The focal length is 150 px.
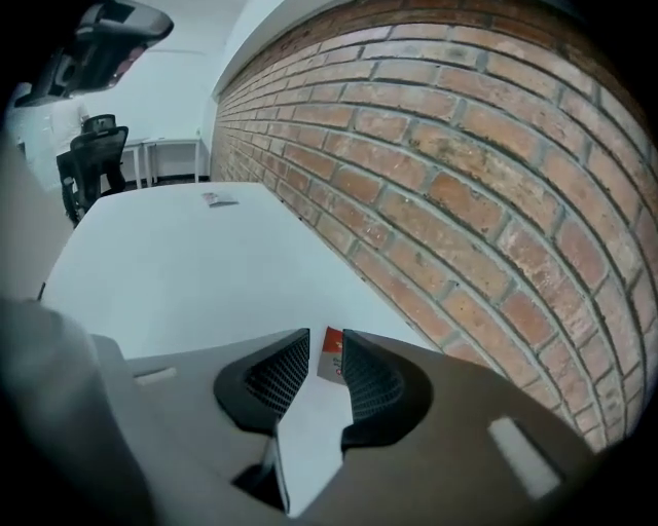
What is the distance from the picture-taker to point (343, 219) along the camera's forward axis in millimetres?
324

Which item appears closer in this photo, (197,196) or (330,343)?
(330,343)

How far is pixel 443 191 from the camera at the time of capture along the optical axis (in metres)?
0.181

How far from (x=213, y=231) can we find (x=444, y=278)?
435 mm

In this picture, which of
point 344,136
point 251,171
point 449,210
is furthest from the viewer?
point 251,171

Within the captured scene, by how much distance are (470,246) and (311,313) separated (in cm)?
25.4

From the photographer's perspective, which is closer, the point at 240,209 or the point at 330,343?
the point at 330,343

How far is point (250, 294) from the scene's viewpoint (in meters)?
0.213

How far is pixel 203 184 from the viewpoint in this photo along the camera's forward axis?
1.351ft

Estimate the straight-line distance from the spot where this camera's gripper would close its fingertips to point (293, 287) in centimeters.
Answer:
15.2

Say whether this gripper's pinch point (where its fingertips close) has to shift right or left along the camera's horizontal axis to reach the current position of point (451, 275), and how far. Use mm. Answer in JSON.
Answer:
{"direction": "right", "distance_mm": 196}

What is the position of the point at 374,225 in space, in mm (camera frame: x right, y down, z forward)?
(88, -60, 276)

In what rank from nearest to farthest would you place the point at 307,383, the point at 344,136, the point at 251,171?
1. the point at 307,383
2. the point at 344,136
3. the point at 251,171

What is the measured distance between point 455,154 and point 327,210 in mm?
271

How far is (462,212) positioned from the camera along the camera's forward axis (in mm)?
170

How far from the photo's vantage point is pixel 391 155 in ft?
0.726

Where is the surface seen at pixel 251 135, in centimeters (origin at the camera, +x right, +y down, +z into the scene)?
(-38.0, -61.2, 60.0)

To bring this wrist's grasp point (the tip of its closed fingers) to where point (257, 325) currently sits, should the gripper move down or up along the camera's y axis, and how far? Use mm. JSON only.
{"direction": "down", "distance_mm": 37}

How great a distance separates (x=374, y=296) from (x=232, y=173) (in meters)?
1.188

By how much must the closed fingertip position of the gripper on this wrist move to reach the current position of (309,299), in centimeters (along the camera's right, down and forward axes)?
(-2.2, 1.5, 13.7)

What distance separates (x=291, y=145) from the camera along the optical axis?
1.309 ft

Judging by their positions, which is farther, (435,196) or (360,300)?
(360,300)

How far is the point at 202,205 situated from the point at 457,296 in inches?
22.67

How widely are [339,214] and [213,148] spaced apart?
8.543ft

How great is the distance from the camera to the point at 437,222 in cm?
19.8

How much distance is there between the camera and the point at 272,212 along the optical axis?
41.4 centimetres

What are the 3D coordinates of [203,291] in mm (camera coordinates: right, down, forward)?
(-179, 49, 184)
